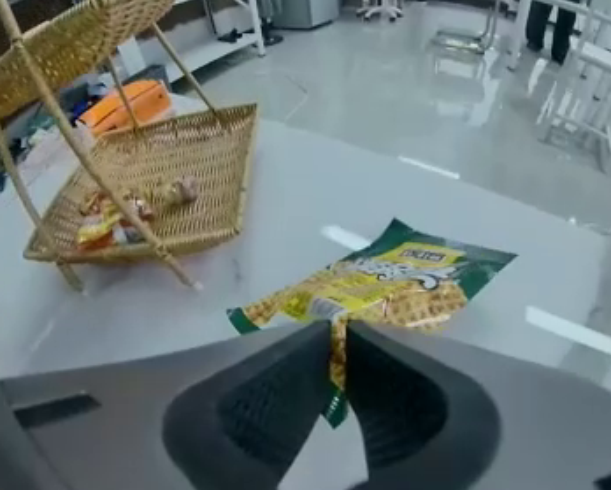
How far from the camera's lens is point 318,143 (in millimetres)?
336

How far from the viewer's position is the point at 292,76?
145.4 centimetres

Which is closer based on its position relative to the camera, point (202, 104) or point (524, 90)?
point (202, 104)

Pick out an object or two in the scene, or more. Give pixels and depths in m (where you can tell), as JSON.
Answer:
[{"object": "bag", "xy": [383, 276]}, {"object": "basket", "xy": [129, 157], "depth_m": 0.347}]

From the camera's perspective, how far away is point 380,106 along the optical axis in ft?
3.714

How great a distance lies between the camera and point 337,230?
0.255 meters

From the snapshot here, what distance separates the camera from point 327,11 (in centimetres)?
203.2

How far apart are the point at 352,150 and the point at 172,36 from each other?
7.602 ft

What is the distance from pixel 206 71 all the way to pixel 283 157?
199.1 cm

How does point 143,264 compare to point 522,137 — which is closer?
point 143,264

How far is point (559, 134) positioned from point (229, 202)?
1492 millimetres

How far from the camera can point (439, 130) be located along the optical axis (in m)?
0.976

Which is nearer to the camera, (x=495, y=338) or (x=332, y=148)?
(x=495, y=338)

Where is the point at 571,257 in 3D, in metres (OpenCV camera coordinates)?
(0.260, 0.026, 0.188)

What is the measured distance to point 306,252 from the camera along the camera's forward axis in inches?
9.80

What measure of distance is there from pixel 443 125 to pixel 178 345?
1.221 meters

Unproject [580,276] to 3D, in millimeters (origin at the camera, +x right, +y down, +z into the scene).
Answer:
(257, 44, 177)

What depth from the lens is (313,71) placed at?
4.821 feet
